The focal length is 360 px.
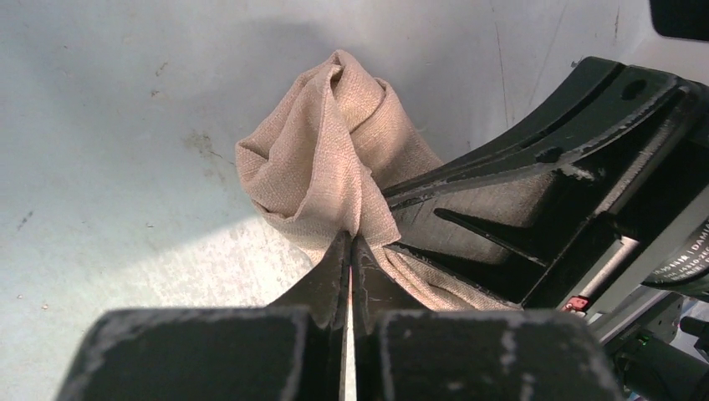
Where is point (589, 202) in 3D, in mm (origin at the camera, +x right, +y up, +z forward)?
(86, 0, 132)

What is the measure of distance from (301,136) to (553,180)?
98 mm

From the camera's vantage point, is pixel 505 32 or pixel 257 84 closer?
pixel 257 84

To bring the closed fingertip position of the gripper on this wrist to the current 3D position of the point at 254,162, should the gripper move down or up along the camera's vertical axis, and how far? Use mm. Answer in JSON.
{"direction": "up", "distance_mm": 33}

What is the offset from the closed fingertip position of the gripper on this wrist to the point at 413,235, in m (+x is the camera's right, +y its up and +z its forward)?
(0.026, 0.004, 0.003)

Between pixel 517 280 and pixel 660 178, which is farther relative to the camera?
pixel 517 280

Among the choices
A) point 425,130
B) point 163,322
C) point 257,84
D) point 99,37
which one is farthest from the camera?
point 425,130

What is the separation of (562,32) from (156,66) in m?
0.230

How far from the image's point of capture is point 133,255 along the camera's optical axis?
143 millimetres

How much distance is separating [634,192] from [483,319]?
12.9 cm

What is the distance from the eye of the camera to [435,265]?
0.505 feet

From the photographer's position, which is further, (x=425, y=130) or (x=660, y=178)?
(x=425, y=130)

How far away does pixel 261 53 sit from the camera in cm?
14.5

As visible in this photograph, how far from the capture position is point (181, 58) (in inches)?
5.23

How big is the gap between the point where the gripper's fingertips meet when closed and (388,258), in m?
0.027

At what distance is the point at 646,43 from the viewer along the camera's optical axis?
268 mm

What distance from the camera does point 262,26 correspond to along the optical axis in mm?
143

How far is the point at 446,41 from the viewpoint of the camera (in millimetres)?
185

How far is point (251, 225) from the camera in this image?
0.162 m

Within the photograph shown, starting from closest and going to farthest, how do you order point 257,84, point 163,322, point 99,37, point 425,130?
point 163,322
point 99,37
point 257,84
point 425,130

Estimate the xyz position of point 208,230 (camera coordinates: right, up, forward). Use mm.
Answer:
(-63, -12, 154)

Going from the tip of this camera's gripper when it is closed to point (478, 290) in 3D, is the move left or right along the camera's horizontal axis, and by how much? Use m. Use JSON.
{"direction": "right", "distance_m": 0.054}

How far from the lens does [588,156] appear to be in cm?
12.8

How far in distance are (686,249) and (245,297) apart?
0.184 metres

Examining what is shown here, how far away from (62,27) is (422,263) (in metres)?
0.163

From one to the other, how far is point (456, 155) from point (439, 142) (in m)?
0.016

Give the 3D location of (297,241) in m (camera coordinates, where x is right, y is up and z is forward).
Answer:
(-0.024, -0.016, 0.146)
